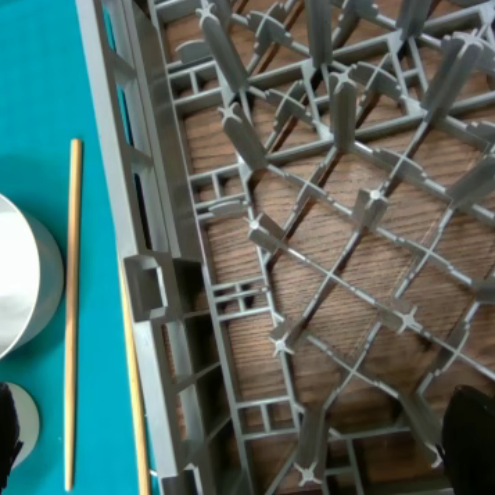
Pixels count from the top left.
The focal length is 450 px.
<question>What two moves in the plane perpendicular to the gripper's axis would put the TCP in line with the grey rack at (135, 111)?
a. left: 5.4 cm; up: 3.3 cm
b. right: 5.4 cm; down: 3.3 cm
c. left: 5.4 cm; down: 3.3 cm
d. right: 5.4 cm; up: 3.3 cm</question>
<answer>a</answer>
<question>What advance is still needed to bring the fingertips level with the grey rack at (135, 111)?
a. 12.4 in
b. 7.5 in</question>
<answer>b</answer>
